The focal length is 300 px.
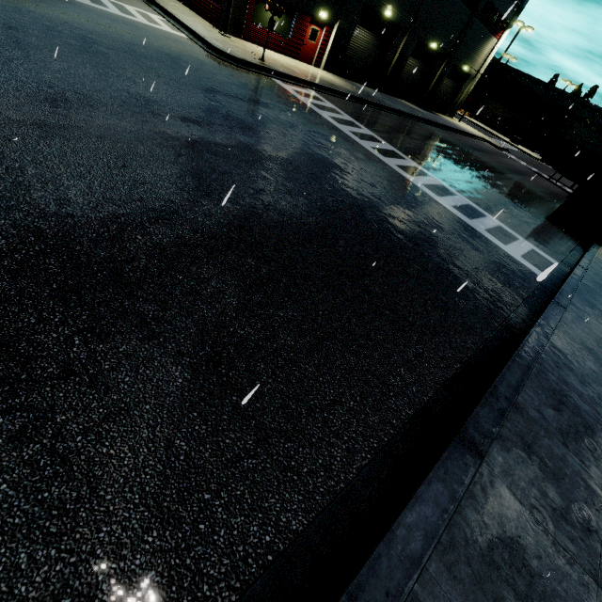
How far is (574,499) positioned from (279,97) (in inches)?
573

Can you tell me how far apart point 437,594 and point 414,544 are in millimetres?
312

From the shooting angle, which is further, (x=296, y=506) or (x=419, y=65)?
(x=419, y=65)

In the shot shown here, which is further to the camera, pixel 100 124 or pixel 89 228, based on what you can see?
pixel 100 124

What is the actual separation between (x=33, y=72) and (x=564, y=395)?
444 inches

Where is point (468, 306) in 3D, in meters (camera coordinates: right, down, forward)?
(3.38, 0.10, 6.05)

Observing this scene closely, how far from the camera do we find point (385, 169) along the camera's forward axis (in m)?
10.8

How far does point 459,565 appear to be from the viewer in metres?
2.41

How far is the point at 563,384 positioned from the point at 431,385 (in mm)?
2584

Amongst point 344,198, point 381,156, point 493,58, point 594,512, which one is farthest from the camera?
point 493,58

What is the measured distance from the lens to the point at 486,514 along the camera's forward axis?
2.80m

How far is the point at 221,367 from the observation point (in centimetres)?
313

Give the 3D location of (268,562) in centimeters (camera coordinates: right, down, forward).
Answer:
(-24, 191, 220)

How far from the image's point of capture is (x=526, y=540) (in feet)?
9.09

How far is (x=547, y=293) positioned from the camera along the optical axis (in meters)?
8.01

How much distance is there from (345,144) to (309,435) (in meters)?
11.0

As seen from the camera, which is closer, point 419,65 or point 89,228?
point 89,228

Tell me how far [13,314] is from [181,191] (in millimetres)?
3118

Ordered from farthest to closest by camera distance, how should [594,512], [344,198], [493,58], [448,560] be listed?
[493,58], [344,198], [594,512], [448,560]

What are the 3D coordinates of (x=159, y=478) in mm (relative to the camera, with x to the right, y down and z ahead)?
(-1084, 1358, 2305)

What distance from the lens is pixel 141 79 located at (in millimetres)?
7996

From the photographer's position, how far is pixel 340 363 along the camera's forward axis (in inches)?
148

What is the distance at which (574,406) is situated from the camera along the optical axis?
4523mm
